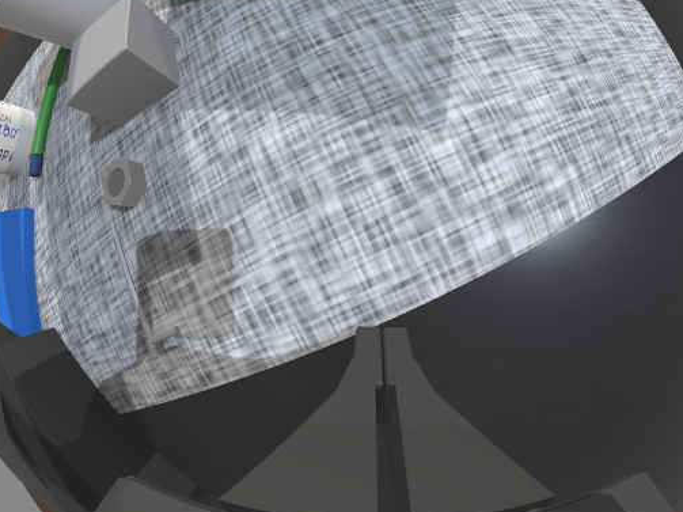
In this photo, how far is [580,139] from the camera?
87mm

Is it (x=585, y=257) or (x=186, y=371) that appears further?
(x=186, y=371)

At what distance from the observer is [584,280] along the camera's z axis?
9.1 centimetres

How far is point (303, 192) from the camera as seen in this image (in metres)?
0.101

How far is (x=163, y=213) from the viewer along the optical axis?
0.109m

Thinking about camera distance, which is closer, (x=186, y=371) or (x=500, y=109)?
(x=500, y=109)

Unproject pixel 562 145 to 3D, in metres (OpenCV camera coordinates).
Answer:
(0.085, -0.043, 0.089)

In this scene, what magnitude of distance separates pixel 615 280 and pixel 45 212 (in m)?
0.306

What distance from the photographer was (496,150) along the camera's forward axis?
0.092 m

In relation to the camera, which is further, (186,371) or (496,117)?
(186,371)

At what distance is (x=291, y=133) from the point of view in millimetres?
101

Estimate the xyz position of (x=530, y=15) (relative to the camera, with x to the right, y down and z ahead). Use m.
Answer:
(0.083, -0.109, 0.084)

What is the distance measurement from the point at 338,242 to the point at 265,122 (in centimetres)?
5.2

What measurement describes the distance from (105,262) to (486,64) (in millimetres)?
190

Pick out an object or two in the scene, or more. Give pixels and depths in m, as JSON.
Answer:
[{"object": "hex key", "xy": [137, 302], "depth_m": 0.111}, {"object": "pen", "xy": [42, 141], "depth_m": 0.114}, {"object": "tile", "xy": [27, 270], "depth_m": 0.120}, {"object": "block", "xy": [122, 63], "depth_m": 0.073}, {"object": "nut", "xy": [117, 179], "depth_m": 0.106}, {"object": "box", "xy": [86, 421], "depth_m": 0.101}]

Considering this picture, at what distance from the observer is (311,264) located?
10.3cm

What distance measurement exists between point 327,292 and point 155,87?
113mm

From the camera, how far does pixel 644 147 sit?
82mm
